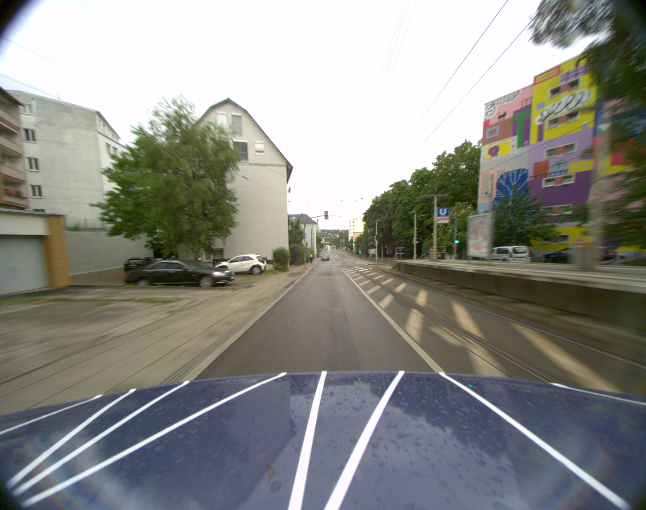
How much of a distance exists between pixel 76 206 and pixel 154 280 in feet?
114

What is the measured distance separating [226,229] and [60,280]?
1084 centimetres

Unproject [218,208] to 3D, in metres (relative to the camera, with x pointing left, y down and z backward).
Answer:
(8.45, -3.73, -18.59)

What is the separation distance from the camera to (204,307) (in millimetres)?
7166

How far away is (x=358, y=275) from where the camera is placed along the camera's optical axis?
12.8 meters

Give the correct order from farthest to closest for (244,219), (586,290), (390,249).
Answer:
(390,249) → (244,219) → (586,290)

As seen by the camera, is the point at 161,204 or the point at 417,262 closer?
the point at 417,262

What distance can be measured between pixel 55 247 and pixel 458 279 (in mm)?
17212

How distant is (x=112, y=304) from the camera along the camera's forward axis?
294 inches

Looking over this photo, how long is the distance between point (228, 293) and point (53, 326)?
5044 mm

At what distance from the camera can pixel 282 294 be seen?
9655mm

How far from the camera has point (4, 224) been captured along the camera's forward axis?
28.2ft

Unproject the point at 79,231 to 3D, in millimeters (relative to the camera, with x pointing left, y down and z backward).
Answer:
(22983, -2230, -21729)

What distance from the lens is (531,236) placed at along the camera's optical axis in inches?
803

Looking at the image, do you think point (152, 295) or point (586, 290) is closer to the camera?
point (586, 290)

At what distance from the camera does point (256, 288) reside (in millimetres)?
11206

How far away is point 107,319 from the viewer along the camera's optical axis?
5.86 metres

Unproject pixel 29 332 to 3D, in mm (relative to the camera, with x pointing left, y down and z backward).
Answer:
(6336, 1681, -4973)

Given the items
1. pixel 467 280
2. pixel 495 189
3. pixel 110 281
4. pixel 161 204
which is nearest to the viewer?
pixel 467 280

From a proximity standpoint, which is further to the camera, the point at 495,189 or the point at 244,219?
the point at 495,189

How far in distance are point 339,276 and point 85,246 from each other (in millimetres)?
25234

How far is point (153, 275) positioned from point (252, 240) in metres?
13.9

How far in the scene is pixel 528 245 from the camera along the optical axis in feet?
64.0
